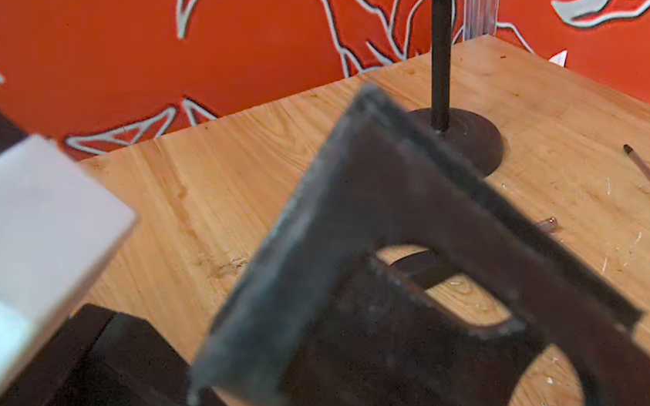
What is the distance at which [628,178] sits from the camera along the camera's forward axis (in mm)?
414

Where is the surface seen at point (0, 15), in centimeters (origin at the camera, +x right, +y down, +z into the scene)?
(-27.4, -14.9, 51.8)

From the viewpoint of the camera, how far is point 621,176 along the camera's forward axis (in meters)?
0.418

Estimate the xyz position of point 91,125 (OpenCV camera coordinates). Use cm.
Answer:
(-23.3, -7.1, 58.9)

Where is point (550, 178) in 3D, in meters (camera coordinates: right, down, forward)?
(0.198, -0.020, 0.429)

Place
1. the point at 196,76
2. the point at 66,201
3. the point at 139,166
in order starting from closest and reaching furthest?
1. the point at 66,201
2. the point at 139,166
3. the point at 196,76

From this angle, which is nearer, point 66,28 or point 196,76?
point 66,28

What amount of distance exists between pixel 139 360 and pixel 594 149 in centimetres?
43.9

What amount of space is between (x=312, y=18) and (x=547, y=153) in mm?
327

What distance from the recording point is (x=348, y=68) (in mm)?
695

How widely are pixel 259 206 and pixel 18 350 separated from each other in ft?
1.240

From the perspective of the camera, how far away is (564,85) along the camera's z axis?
565 mm

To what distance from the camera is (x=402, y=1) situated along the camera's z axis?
0.691 m

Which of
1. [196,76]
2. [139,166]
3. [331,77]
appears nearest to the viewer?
[139,166]

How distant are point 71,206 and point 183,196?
1.296 ft

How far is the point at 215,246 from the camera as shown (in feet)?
1.358

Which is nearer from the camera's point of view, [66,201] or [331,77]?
[66,201]

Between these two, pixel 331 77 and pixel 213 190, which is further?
pixel 331 77

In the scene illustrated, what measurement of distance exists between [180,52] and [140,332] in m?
0.487

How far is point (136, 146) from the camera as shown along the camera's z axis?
0.555 m

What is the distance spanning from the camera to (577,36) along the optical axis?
60.9 centimetres

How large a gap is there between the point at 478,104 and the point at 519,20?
214 mm

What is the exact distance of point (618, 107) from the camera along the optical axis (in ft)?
1.682
